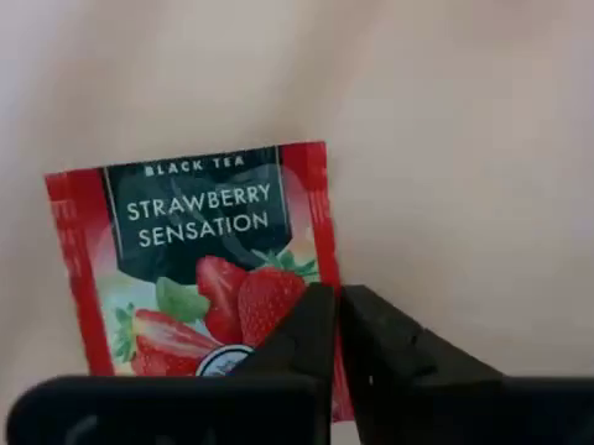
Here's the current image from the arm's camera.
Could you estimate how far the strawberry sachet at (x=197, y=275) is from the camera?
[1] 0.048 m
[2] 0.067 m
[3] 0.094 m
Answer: 3
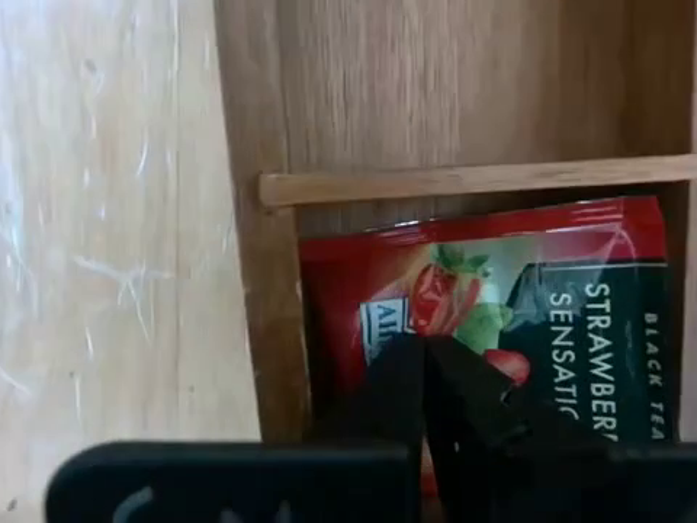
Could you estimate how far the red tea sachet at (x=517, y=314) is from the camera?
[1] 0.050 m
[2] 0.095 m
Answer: 2
